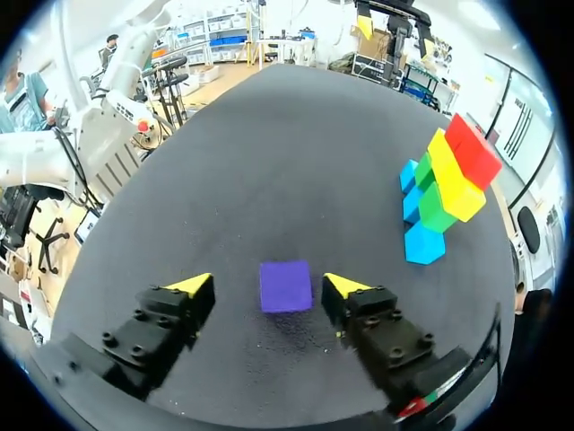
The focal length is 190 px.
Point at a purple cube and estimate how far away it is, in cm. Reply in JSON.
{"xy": [283, 280], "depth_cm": 10.4}
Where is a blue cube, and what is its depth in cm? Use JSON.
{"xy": [425, 247], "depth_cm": 12.0}
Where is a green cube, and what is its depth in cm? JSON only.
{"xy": [435, 219], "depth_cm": 11.4}
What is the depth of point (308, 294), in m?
0.10
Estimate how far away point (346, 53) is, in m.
2.54
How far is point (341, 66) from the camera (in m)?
2.79
